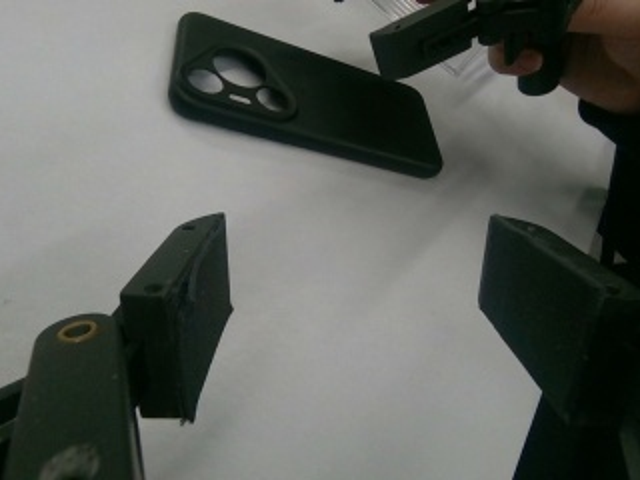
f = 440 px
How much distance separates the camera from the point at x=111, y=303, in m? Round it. 0.15 meters
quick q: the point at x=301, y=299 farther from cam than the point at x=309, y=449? yep
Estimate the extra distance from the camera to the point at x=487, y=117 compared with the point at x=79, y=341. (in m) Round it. 0.28 meters
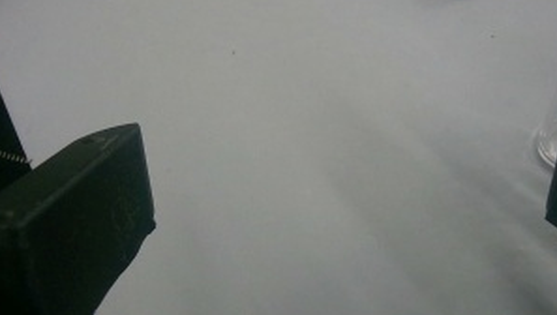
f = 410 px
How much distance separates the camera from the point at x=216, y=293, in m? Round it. 0.15 meters
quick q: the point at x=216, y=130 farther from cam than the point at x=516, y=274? yep
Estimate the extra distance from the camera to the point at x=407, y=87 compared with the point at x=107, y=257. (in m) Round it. 0.08 meters
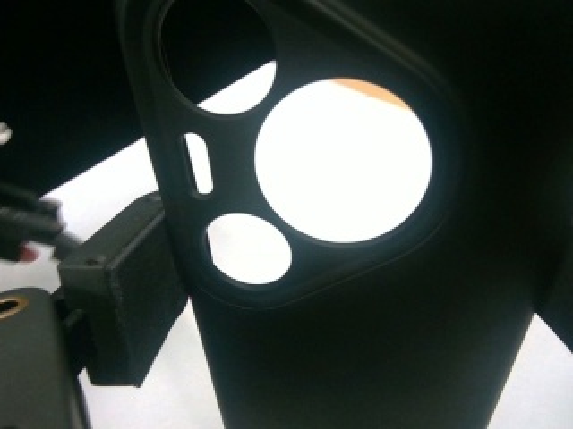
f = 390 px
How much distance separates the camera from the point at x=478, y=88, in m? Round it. 0.06 meters
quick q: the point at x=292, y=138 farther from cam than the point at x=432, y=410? yep
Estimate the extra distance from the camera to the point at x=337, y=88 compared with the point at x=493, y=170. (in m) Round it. 0.46 meters
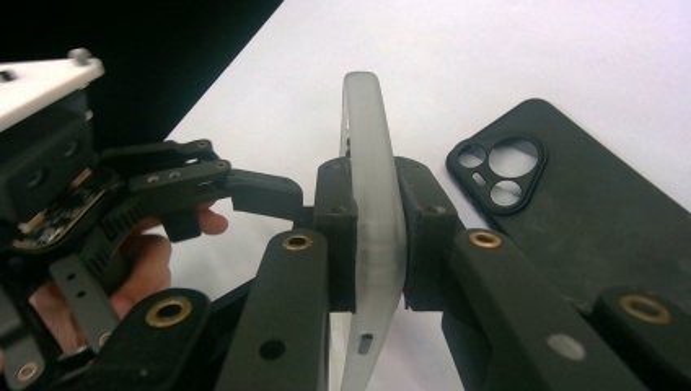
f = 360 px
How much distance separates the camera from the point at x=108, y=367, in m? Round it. 0.05 meters
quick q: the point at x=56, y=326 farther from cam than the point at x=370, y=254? yep
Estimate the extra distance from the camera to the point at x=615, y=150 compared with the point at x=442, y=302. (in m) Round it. 0.12 meters
